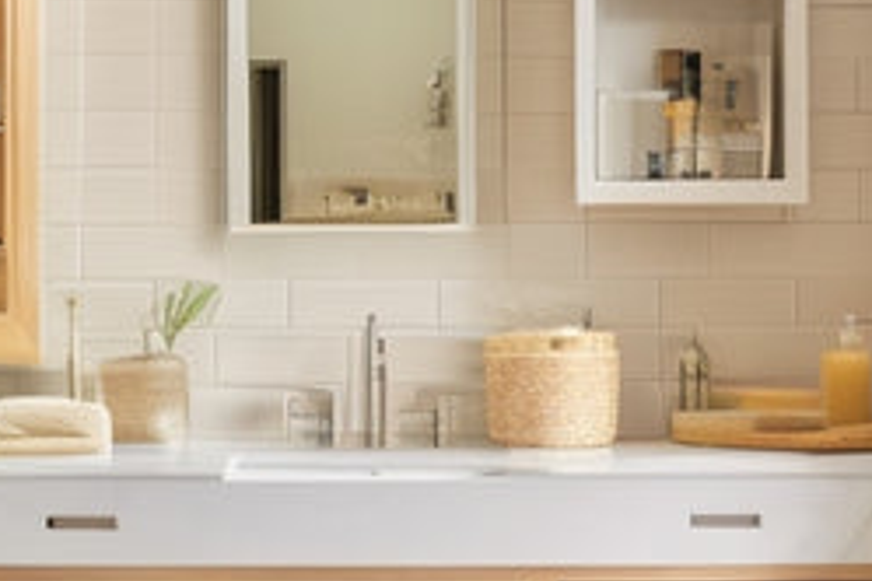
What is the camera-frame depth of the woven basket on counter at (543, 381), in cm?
318.5
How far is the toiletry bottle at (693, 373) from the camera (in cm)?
332.0
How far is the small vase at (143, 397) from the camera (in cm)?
321.7
